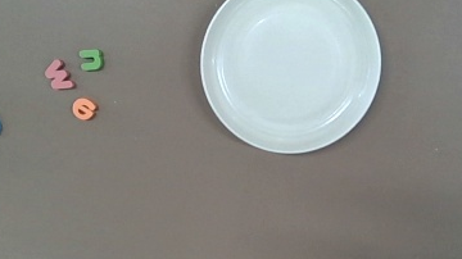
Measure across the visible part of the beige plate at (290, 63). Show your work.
Actual size ~ 20.0 cm
Edges: (200, 63), (381, 63)
Size in pixels = 381 - 200 = 181 px
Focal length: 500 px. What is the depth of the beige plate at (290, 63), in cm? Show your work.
Distance from the camera = focal length * actual size / size in pixels = 500 * 20.0 / 181 = 55.2 cm
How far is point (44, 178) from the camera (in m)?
0.614
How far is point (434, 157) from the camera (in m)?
0.587
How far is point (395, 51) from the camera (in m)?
0.564
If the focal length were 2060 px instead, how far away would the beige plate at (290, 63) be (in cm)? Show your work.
Distance from the camera = focal length * actual size / size in pixels = 2060 * 20.0 / 181 = 227.6 cm
